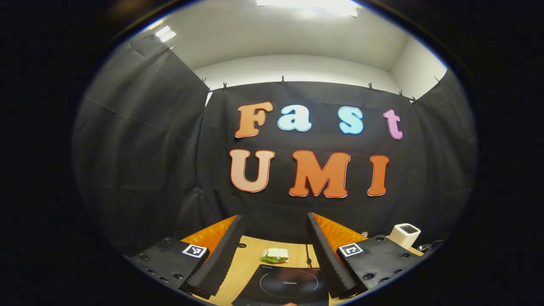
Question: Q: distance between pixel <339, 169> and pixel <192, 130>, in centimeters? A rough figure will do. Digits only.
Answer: 103

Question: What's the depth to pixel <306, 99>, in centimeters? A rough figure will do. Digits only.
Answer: 92

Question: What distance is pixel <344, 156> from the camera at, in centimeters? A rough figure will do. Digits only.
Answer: 71

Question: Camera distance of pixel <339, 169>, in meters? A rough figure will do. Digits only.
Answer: 0.70

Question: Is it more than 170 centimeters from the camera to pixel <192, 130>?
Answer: no

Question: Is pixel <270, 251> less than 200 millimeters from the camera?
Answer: no

